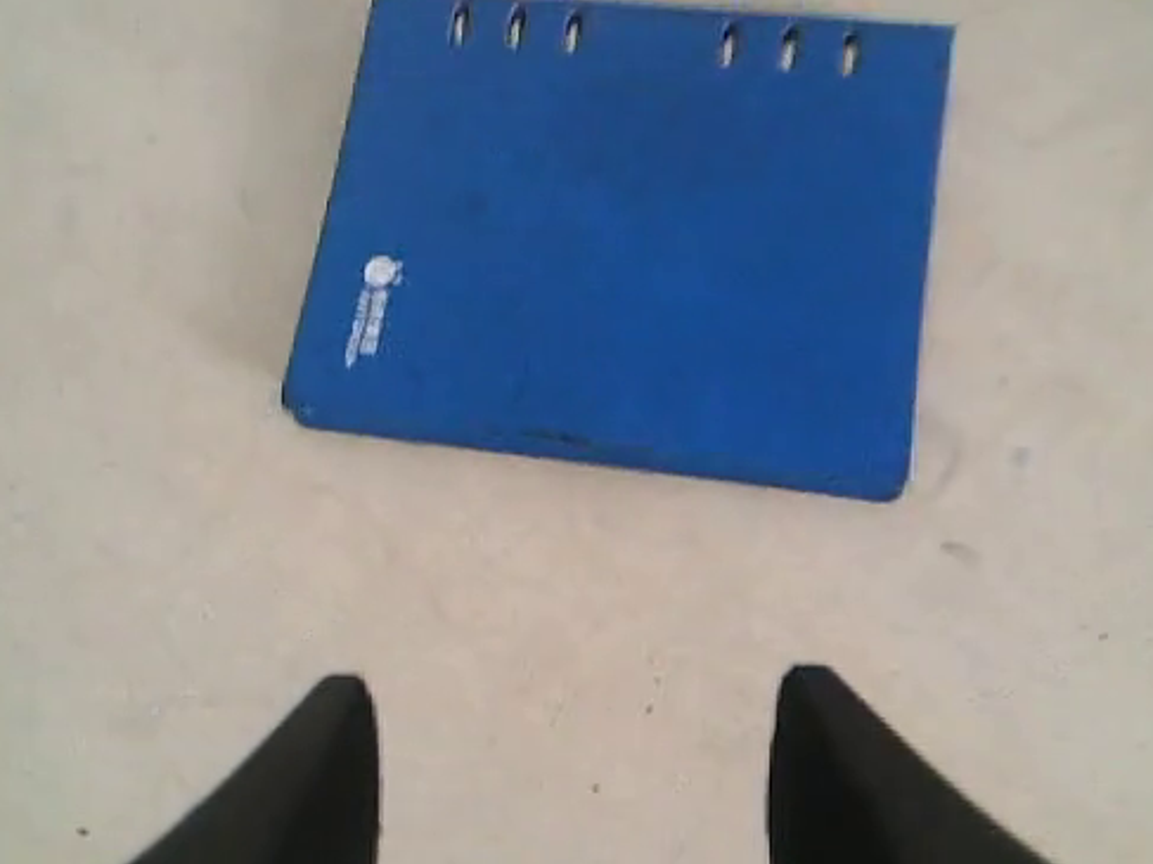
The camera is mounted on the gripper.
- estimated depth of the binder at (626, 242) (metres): 0.36
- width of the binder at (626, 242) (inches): 7
